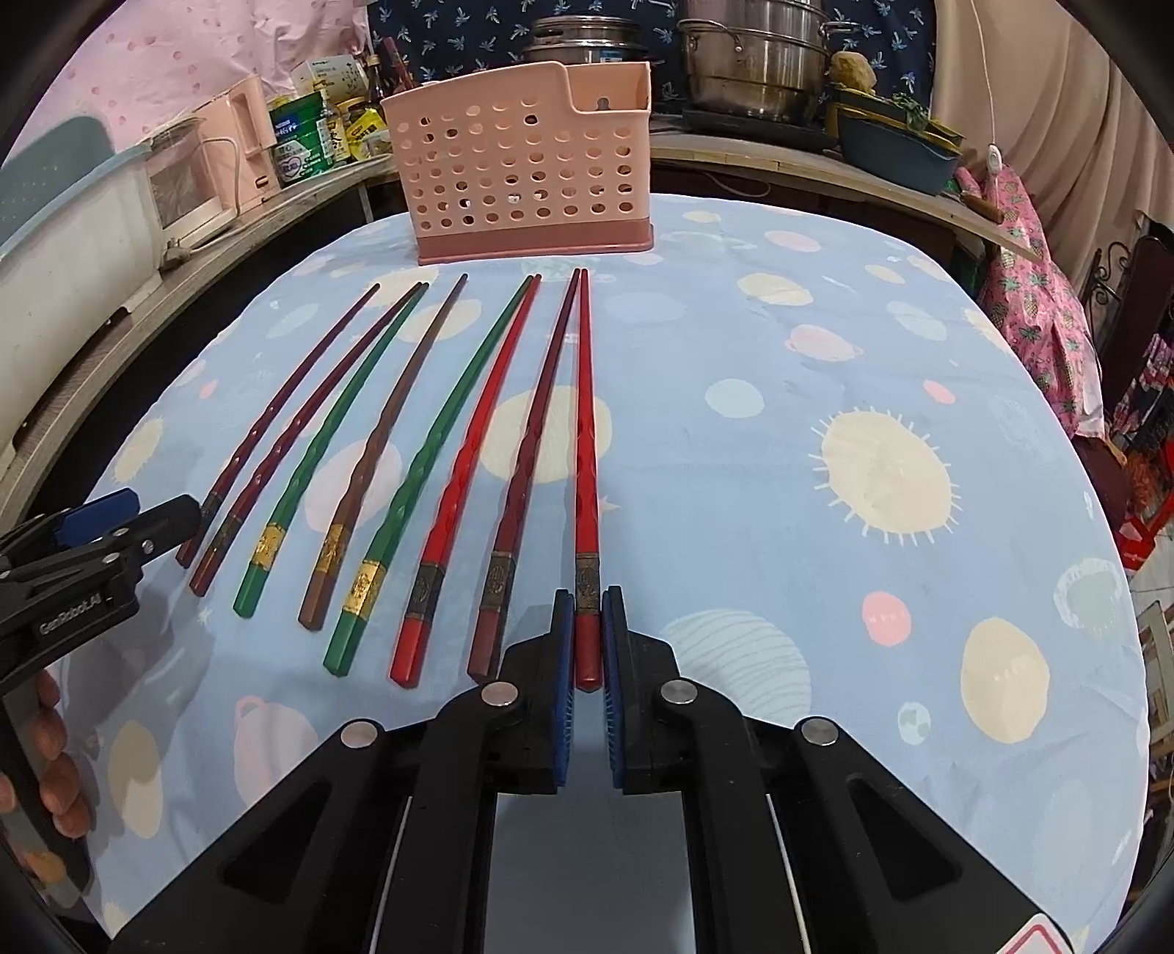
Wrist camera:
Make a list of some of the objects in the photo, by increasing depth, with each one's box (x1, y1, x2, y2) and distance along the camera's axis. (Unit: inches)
green chopstick: [323, 276, 533, 677], 5.1 in
brown chopstick: [299, 274, 469, 631], 5.3 in
pink plastic basket: [383, 62, 653, 264], 9.4 in

